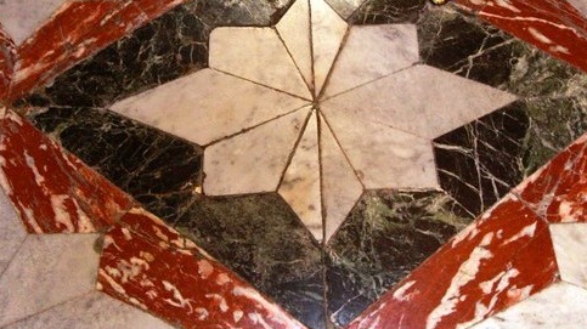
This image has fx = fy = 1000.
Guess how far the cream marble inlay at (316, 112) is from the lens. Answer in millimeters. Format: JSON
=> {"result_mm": 1369}
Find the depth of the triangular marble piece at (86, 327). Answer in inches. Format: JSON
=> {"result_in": 48.1}
